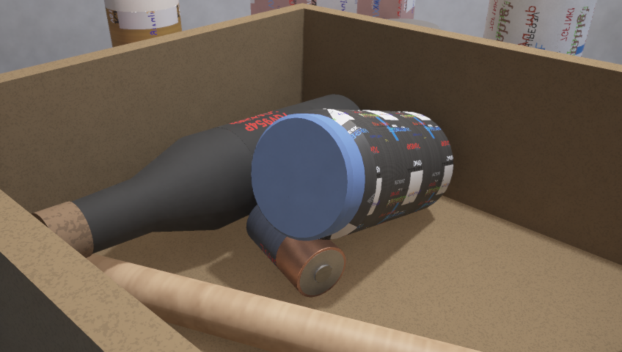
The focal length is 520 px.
I'd like to know the distance between the spot at 414,216 and the jar at 348,170. Roughly is fine. Write numbers in words. Answer: Fourteen centimetres
How far is the jar at 348,170 from me, looking through this camera? Roughly is fine. Write numbers in words. Answer: Twenty-four centimetres
20 centimetres: is the battery at 298,257 farther than that from the camera? Yes or no? Answer: Yes
I want to know how far the spot at 164,29 is from the camera. Roughly is fine. Write numbers in words. Answer: Forty-three centimetres
I need to know if the spot at 408,312 is closer than 20 centimetres to the camera. Yes or no? Answer: No
